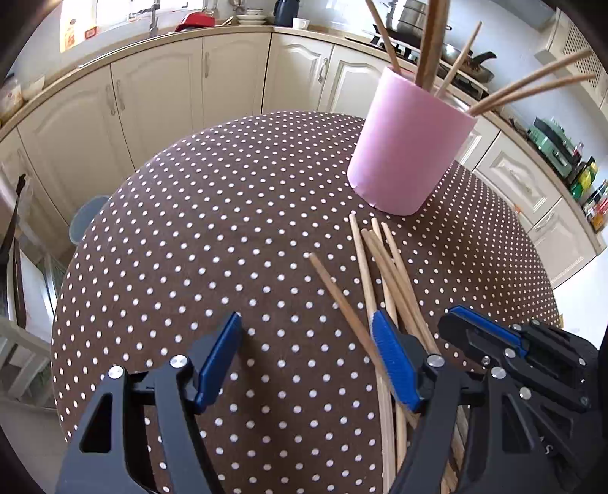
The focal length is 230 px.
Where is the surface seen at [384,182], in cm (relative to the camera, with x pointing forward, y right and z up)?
(17.1, 6.2, 5.6)

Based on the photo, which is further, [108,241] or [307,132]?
[307,132]

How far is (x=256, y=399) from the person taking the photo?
101mm

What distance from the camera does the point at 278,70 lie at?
986 mm

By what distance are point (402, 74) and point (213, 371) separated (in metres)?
0.231

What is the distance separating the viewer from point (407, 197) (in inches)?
6.83

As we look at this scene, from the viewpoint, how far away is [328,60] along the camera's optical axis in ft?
2.672

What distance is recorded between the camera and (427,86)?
10.4cm

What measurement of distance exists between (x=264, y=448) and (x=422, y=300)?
139 millimetres

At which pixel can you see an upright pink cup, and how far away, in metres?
(406,151), 0.142 metres

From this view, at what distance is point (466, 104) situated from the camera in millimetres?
603

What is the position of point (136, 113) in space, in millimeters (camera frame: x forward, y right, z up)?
(630, -690, 577)

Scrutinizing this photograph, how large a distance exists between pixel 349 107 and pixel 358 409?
1.167m

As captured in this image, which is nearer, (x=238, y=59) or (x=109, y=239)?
(x=109, y=239)

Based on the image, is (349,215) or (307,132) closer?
(349,215)

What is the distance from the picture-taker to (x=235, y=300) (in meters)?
0.128

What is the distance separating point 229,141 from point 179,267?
0.472 feet

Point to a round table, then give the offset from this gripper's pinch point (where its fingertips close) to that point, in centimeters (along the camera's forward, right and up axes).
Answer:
[227,236], offset (1.8, -5.1, 4.7)

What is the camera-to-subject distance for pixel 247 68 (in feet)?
3.011
